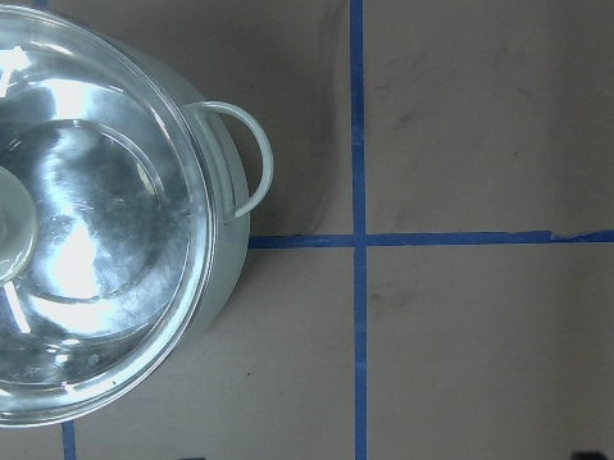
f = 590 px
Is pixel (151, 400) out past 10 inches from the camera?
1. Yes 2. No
1
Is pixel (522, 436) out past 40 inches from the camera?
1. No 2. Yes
1
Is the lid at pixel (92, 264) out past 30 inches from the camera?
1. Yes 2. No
2
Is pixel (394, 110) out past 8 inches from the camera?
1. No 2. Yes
2
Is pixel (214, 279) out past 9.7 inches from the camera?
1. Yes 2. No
1
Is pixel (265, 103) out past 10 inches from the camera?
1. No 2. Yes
2
